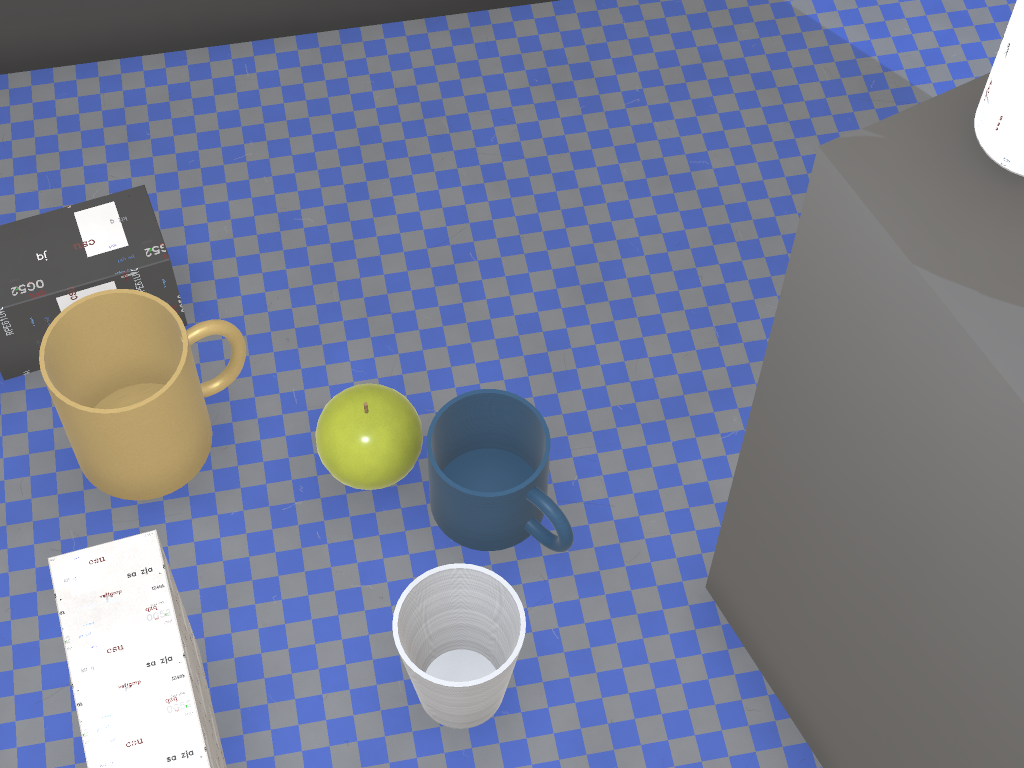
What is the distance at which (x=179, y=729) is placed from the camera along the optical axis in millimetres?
903

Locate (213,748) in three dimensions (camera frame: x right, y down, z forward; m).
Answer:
(-0.165, 0.202, 0.972)

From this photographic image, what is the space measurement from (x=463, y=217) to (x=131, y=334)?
26.9 cm

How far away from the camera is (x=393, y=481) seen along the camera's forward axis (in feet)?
3.751

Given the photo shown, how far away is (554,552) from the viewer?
1149 mm

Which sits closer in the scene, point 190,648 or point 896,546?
point 896,546

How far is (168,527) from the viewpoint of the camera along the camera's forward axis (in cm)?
115.4

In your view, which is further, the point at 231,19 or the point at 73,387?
the point at 231,19

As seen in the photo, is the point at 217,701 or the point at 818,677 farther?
the point at 217,701

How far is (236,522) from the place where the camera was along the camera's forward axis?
1.157 metres

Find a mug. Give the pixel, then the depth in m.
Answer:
[125, 370], 1.189 m

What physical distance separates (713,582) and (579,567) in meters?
0.088

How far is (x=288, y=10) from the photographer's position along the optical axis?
1.375m

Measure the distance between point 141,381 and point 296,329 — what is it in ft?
0.372

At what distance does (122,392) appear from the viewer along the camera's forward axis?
1.203 m

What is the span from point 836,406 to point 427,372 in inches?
17.06

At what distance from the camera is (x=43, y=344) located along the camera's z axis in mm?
1092

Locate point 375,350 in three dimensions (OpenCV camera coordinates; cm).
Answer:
(-9.6, -2.3, 122.8)
